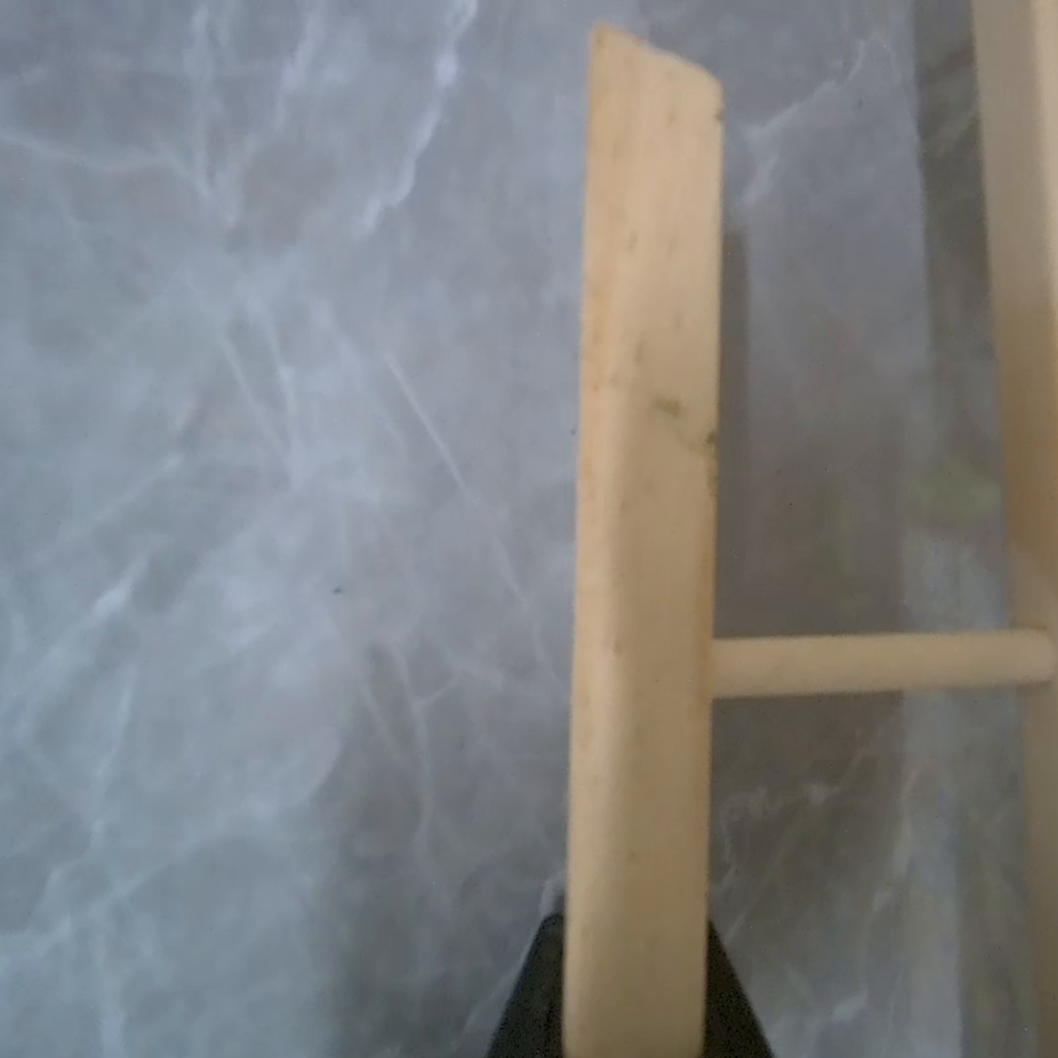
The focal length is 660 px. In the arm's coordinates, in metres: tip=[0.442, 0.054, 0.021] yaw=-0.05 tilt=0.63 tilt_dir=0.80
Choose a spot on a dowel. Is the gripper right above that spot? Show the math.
Dowel: at (653, 149)
Where the gripper would land: (603, 936)
Error right in the picture ≈ -0.004 m
Error up in the picture ≈ 0.096 m
Picture right, in the arm's axes = (cos(yaw), sin(yaw)) = (cos(-0.05), sin(-0.05)) = (0.999, -0.050)
Picture up, in the arm's axes = (-sin(yaw), cos(yaw)) = (0.050, 0.999)
Move = error right · picture right + error up · picture up = -0.004 · (0.999, -0.050) + 0.096 · (0.050, 0.999) = (0.001, 0.096) m
New position = tip + move = (0.442, 0.054) + (0.001, 0.096) = (0.443, 0.150) m
Length of the move = √(0.001² + 0.096²) = 0.096 m
Lined up (within 0.02 m)? 0.096 ≥ 0.02, so no
